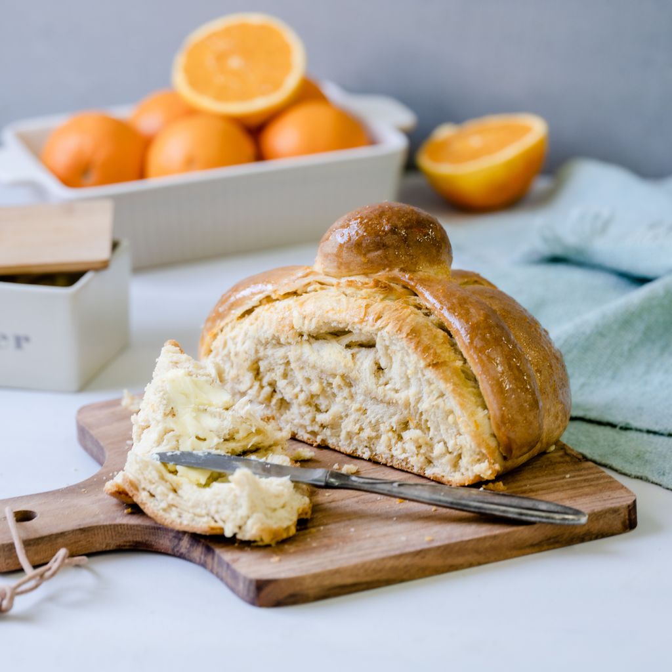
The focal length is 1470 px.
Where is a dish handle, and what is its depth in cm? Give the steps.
Pixel: (373, 107)
Edge pixels: (319, 85), (417, 122)
Span in pixels = sqrt((417 - 319)^2 + (122 - 85)^2) = 105 px
Real span ≈ 6.9 cm
Depth = focal length * real span / span in pixels = 1470 * 6.9 / 105 = 96.6 cm
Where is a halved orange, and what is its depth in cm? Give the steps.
Pixel: (240, 67)
Edge pixels: (172, 75), (304, 58)
Span in pixels = sqrt((304 - 172)^2 + (75 - 58)^2) = 133 px
Real span ≈ 8.3 cm
Depth = focal length * real span / span in pixels = 1470 * 8.3 / 133 = 91.7 cm
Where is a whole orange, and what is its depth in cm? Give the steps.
Pixel: (310, 131)
Edge pixels: (259, 136), (361, 126)
Span in pixels = sqrt((361 - 259)^2 + (136 - 126)^2) = 102 px
Real span ≈ 6.3 cm
Depth = focal length * real span / span in pixels = 1470 * 6.3 / 102 = 90.8 cm
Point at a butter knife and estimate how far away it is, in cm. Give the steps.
Pixel: (390, 487)
Edge pixels: (155, 454), (585, 518)
Span in pixels = sqrt((585 - 155)^2 + (518 - 454)^2) = 435 px
Real span ≈ 18.4 cm
Depth = focal length * real span / span in pixels = 1470 * 18.4 / 435 = 62.2 cm
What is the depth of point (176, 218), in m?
0.882
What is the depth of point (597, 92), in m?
1.067
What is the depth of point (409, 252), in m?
0.673
